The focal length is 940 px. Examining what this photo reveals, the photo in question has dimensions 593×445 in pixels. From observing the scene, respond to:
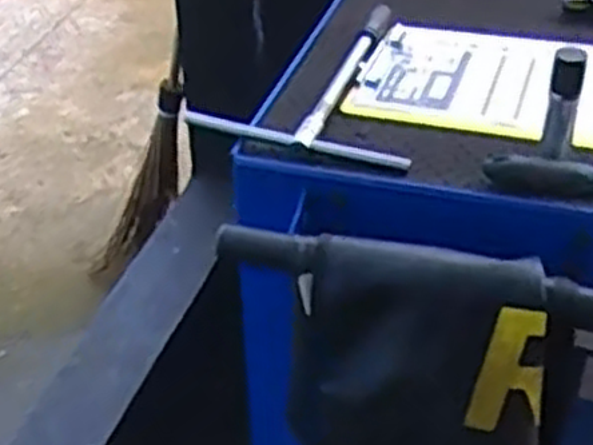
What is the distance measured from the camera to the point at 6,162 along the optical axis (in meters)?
2.500

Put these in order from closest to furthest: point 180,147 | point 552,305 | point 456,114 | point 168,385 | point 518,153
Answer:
point 552,305 < point 518,153 < point 456,114 < point 168,385 < point 180,147

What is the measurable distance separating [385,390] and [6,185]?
5.739ft

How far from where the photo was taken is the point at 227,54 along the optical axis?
1.575 meters

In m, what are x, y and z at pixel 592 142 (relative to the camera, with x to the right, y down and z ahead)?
(0.284, -0.078, 0.941)

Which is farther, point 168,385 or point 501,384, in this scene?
point 168,385

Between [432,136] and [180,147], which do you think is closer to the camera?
[432,136]

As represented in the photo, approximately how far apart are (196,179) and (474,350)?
0.942 m

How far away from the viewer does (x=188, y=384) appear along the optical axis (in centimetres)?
147.8

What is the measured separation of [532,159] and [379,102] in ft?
0.616

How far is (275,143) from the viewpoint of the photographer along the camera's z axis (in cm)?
94.4

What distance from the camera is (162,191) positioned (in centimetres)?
192.6

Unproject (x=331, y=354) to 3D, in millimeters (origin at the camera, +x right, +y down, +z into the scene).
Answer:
(32, 123, 891)

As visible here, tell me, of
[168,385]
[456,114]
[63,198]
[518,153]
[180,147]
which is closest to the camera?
[518,153]

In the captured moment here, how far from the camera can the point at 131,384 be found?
134.4 centimetres

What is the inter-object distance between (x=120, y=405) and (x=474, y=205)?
64.1 centimetres

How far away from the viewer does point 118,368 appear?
135.6 cm

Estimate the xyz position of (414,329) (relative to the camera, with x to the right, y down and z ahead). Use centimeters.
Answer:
(10.3, 9.4, 85.3)

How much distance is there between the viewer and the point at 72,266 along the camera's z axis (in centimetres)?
215.3

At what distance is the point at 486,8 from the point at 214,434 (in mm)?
791

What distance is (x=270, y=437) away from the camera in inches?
49.11

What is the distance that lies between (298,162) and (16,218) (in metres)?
1.461
